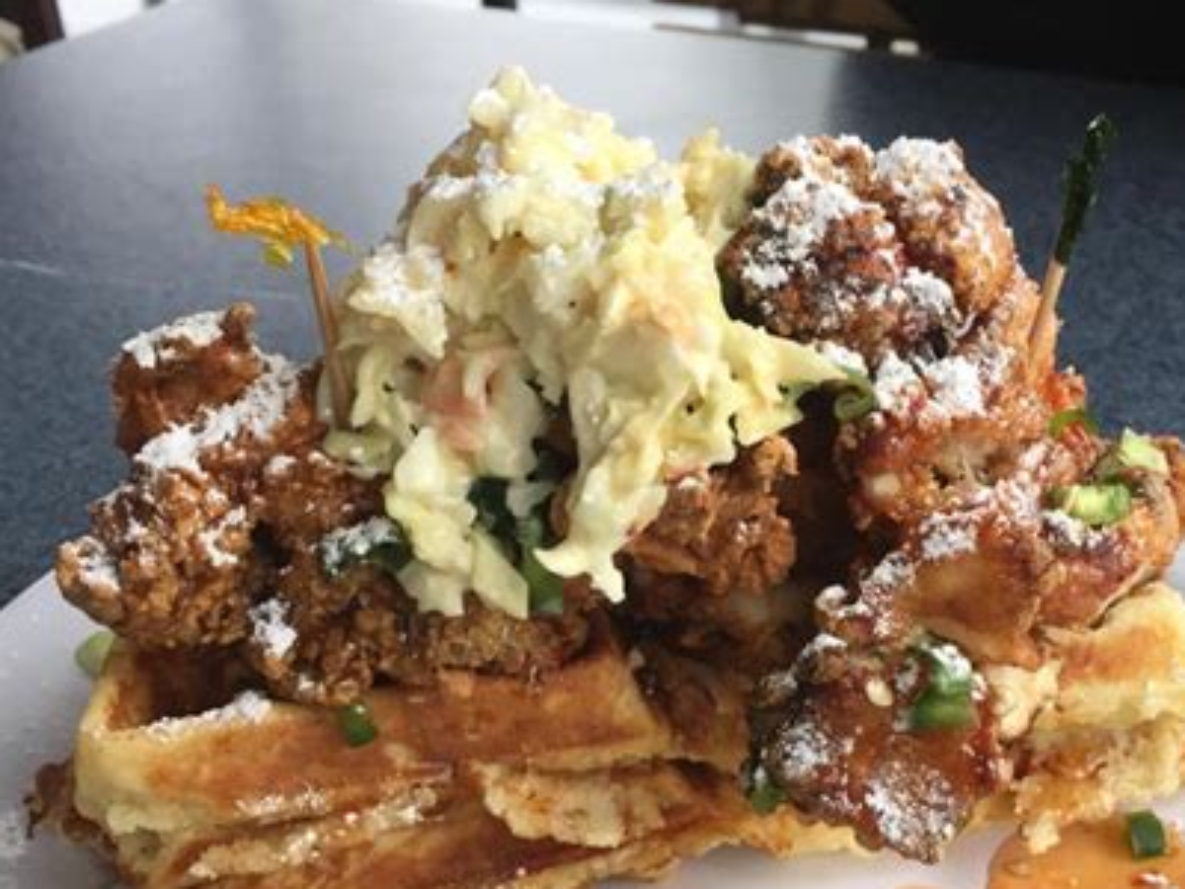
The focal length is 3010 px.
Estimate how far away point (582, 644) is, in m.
0.493
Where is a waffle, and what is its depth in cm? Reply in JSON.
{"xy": [513, 798], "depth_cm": 49.7}
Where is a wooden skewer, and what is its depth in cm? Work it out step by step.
Position in the image: (1070, 229)
Edges: (1029, 371), (1103, 117)
Size in pixels = √((1103 − 1029)² + (371 − 117)²) = 265 px
Actual size ≈ 4.1 cm
Depth = focal length × actual size / size in pixels = 3010 × 4.1 / 265 = 46.6 cm
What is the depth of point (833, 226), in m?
0.480
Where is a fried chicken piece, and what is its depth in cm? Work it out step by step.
Position in the image: (967, 614)
Edges: (795, 804), (1174, 443)
Size in pixels = √((1174 − 795)² + (804 − 443)²) = 523 px
Actual size ≈ 8.2 cm
Depth = focal length × actual size / size in pixels = 3010 × 8.2 / 523 = 47.2 cm
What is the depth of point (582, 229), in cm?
46.1
